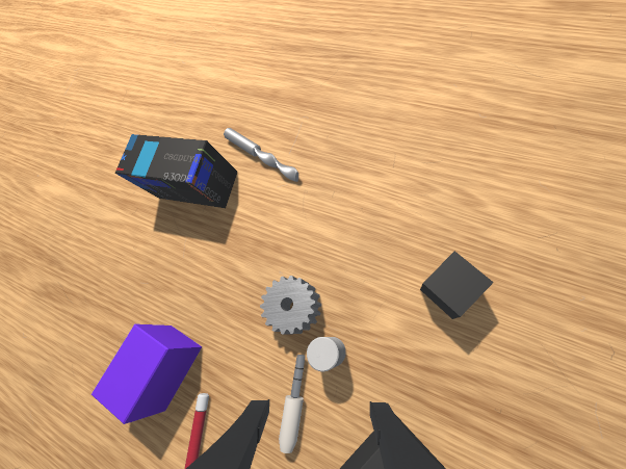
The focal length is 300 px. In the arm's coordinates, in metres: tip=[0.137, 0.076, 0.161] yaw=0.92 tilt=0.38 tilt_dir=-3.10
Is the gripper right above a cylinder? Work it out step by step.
Cylinder: pixel (325, 353)
Spot straight below the gripper: (354, 375)
Offset right in the image ≈ -0.014 m
Offset up in the image ≈ 0.017 m
Image right, in the arm's axes = (cos(yaw), sin(yaw)) = (cos(0.92), sin(0.92)) = (0.606, 0.796)
Image up, in the arm's axes = (-sin(yaw), cos(yaw)) = (-0.796, 0.606)
Move = offset right × image right + offset up × image up = -0.014 × (0.606, 0.796) + 0.017 × (-0.796, 0.606) = (-0.022, -0.001) m
New position = tip + move = (0.137, 0.076) + (-0.022, -0.001) = (0.115, 0.075) m
Length of the move = √((-0.022)² + (-0.001)²) = 0.022 m
Lined up (within 0.02 m)? 0.022 ≥ 0.02, so no
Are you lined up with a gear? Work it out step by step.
Gear: pixel (283, 303)
Spot straight below the gripper: (354, 375)
Offset right in the image ≈ -0.053 m
Offset up in the image ≈ 0.051 m
Image right, in the arm's axes = (cos(yaw), sin(yaw)) = (cos(0.92), sin(0.92)) = (0.606, 0.796)
Image up, in the arm's axes = (-sin(yaw), cos(yaw)) = (-0.796, 0.606)
Move = offset right × image right + offset up × image up = -0.053 × (0.606, 0.796) + 0.051 × (-0.796, 0.606) = (-0.073, -0.011) m
New position = tip + move = (0.137, 0.076) + (-0.073, -0.011) = (0.064, 0.065) m
Length of the move = √((-0.073)² + (-0.011)²) = 0.074 m
Lined up (within 0.02 m)? 0.074 ≥ 0.02, so no
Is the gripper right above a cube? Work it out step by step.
Cube: pixel (455, 285)
Spot straight below the gripper: (354, 375)
Offset right in the image ≈ 0.071 m
Offset up in the image ≈ 0.062 m
Image right, in the arm's axes = (cos(yaw), sin(yaw)) = (cos(0.92), sin(0.92)) = (0.606, 0.796)
Image up, in the arm's axes = (-sin(yaw), cos(yaw)) = (-0.796, 0.606)
Move = offset right × image right + offset up × image up = 0.071 × (0.606, 0.796) + 0.062 × (-0.796, 0.606) = (-0.006, 0.094) m
New position = tip + move = (0.137, 0.076) + (-0.006, 0.094) = (0.131, 0.170) m
Length of the move = √((-0.006)² + 0.094²) = 0.094 m
Lined up (within 0.02 m)? 0.094 ≥ 0.02, so no
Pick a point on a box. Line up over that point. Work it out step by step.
Box: pixel (178, 170)
Spot straight below the gripper: (354, 375)
Offset right in the image ≈ -0.138 m
Offset up in the image ≈ 0.154 m
Image right, in the arm's axes = (cos(yaw), sin(yaw)) = (cos(0.92), sin(0.92)) = (0.606, 0.796)
Image up, in the arm's axes = (-sin(yaw), cos(yaw)) = (-0.796, 0.606)
Move = offset right × image right + offset up × image up = -0.138 × (0.606, 0.796) + 0.154 × (-0.796, 0.606) = (-0.206, -0.017) m
New position = tip + move = (0.137, 0.076) + (-0.206, -0.017) = (-0.069, 0.059) m
Length of the move = √((-0.206)² + (-0.017)²) = 0.207 m
Lined up to begin with (within 0.02 m)? 0.207 ≥ 0.02, so no
